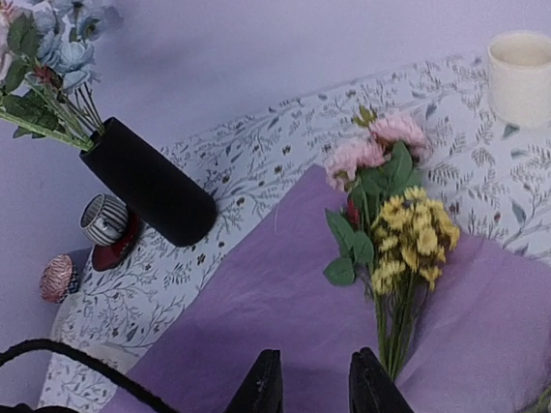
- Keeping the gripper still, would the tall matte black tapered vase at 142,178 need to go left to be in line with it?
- No.
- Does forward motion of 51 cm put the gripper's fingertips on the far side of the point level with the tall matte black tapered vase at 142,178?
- Yes.
